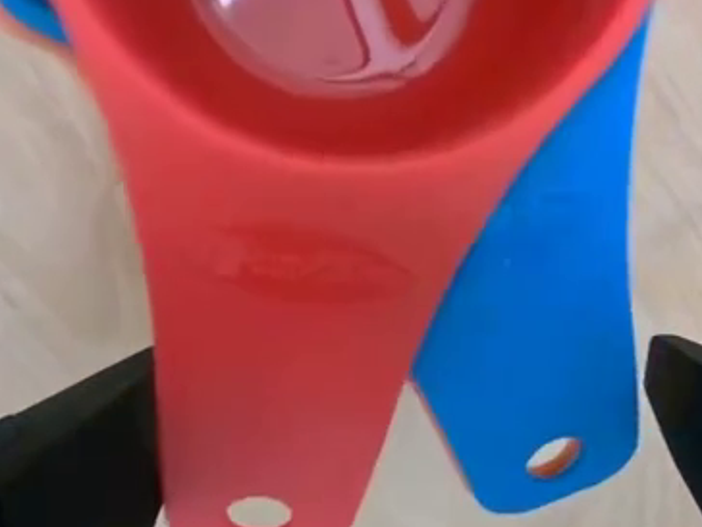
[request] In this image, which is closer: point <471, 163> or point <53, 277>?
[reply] point <471, 163>
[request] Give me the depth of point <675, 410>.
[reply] 0.097 meters
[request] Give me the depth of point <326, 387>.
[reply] 0.085 meters
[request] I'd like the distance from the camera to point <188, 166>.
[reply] 0.067 meters
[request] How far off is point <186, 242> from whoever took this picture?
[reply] 0.072 meters
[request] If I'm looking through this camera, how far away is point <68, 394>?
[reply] 0.082 meters
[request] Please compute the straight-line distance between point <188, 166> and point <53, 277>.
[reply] 0.082 meters
